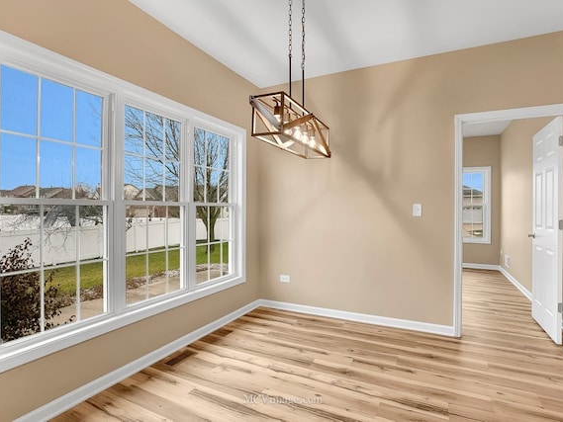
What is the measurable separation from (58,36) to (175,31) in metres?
1.11

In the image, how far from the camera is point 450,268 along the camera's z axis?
3.24 meters

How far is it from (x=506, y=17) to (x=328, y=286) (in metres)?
3.18

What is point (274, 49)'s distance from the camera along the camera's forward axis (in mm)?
3233

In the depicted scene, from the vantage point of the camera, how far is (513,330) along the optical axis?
3.34m

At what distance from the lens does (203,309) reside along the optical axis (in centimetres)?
327

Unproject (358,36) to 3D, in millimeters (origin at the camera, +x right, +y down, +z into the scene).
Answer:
(744, -1687, 2962)

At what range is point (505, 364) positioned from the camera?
2629 mm

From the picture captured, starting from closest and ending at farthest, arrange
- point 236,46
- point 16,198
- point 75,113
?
point 16,198 < point 75,113 < point 236,46

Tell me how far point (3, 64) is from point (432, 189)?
367 cm

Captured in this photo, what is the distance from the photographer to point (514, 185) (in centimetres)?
550

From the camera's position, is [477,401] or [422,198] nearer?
[477,401]

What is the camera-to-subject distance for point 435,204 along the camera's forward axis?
130 inches

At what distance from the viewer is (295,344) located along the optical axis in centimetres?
302

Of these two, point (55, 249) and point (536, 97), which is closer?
point (55, 249)

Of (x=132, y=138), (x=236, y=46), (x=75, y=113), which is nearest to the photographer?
(x=75, y=113)

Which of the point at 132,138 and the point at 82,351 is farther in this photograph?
the point at 132,138

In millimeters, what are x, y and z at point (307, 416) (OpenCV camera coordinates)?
(165, 1322, 1975)

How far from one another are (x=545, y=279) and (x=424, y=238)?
1.30m

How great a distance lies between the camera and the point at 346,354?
9.24 ft

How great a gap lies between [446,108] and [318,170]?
155 cm

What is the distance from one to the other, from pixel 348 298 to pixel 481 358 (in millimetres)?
1409

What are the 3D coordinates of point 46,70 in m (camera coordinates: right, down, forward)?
(-1.53, -0.91, 2.01)
